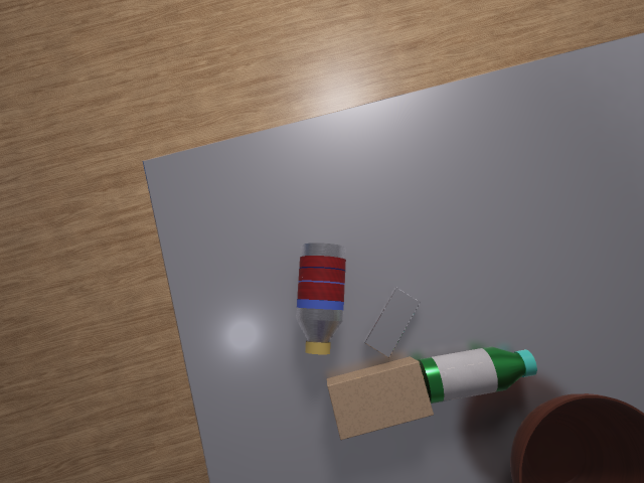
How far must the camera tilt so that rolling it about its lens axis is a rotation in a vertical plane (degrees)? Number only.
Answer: 80
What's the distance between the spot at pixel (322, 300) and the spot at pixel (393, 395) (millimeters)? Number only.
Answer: 135
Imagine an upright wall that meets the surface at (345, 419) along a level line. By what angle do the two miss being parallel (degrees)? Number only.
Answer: 90
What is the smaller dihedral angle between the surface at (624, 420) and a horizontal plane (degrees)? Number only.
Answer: 66
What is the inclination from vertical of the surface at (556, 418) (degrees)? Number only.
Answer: 49
